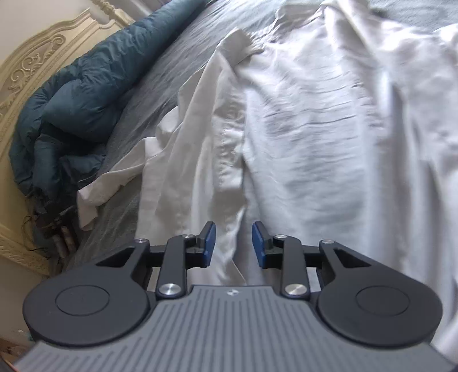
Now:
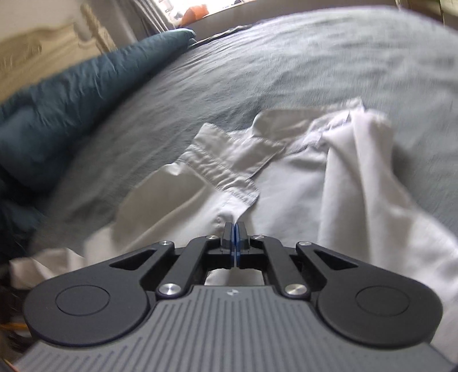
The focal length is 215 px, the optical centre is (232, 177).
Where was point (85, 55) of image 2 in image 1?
[108, 34]
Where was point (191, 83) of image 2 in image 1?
[221, 20]
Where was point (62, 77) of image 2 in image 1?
[98, 48]
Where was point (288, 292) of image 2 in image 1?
on the gripper
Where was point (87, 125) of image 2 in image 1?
[132, 78]
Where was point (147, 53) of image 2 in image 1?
[172, 13]
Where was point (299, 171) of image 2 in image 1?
[311, 28]
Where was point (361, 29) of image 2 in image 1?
out of view
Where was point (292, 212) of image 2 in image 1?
[312, 43]
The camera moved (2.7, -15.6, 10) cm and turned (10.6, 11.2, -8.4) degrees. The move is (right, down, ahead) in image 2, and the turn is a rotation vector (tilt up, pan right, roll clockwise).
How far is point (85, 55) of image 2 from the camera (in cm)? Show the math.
Same point in image 1: (108, 34)
Lens distortion: too large to triangulate
Estimated depth ≈ 107.2 cm
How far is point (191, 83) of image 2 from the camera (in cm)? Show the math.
Same point in image 1: (221, 20)
Lens distortion: too large to triangulate
Estimated depth ≈ 55.1 cm
